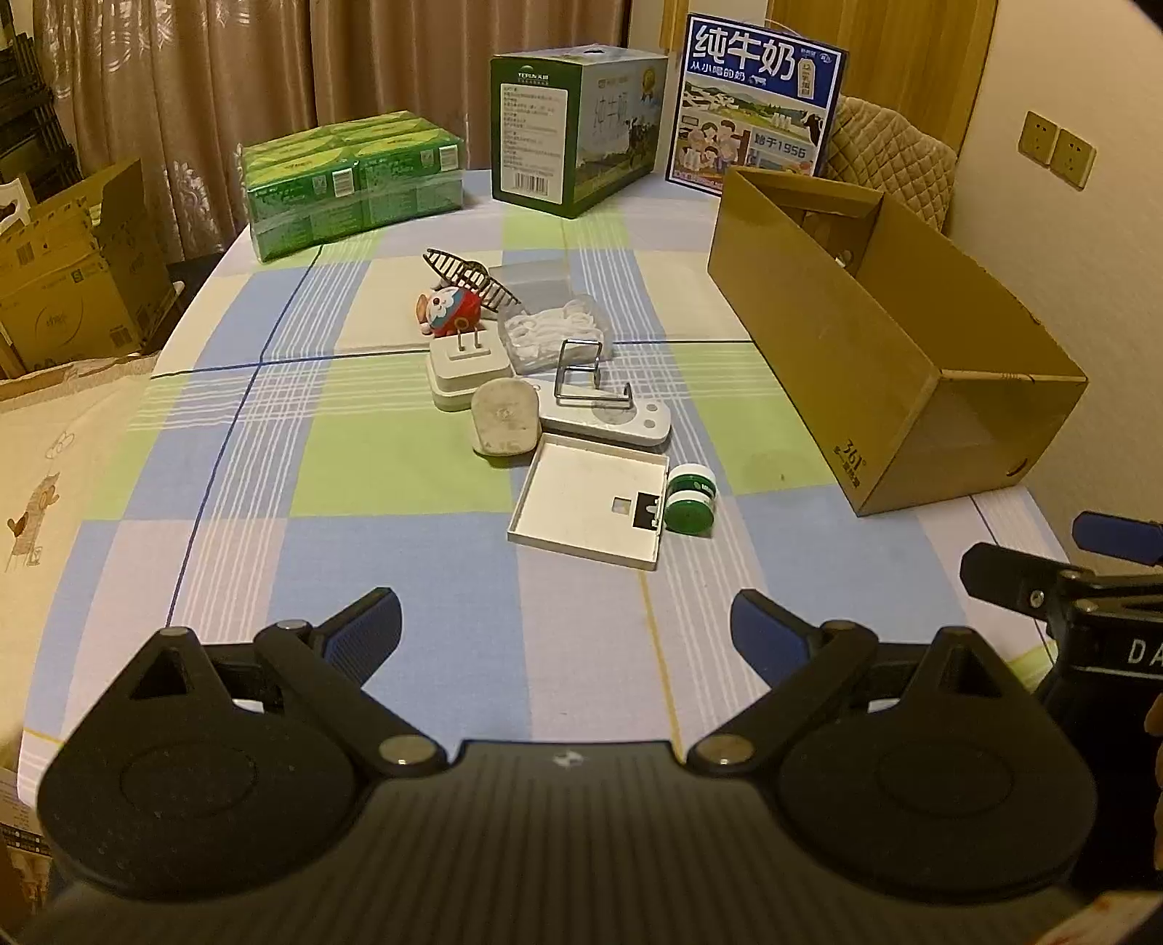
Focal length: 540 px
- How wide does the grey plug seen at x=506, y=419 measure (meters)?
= 0.043
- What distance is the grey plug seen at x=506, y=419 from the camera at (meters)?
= 0.342
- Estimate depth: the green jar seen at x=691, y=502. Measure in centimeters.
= 30.8
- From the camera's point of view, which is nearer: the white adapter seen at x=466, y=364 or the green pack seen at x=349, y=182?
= white adapter
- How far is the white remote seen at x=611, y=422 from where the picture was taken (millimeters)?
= 363
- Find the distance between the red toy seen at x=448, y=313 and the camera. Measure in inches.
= 16.1
